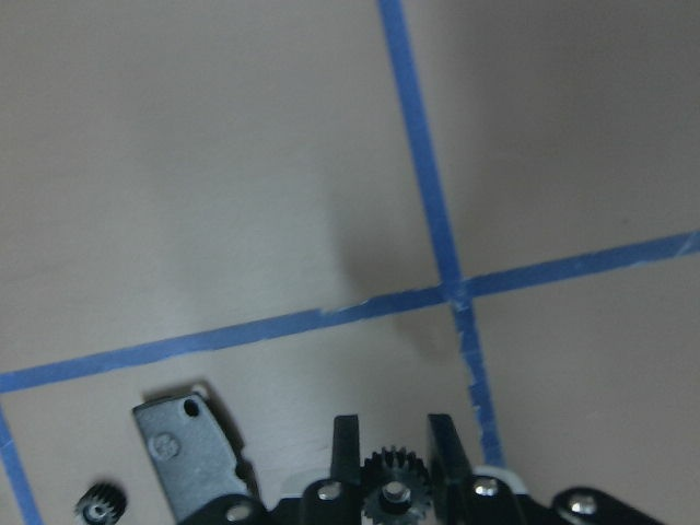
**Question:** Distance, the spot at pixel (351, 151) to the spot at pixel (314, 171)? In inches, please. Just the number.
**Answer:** 0.7

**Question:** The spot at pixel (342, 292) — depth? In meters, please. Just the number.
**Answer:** 0.237

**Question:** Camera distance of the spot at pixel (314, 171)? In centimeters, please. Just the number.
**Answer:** 22.8

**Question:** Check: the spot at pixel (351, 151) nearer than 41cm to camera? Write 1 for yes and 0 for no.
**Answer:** 1

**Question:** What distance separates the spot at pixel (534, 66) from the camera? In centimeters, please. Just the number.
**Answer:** 21.6

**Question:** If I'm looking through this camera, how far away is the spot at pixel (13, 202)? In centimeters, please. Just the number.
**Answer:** 23.7

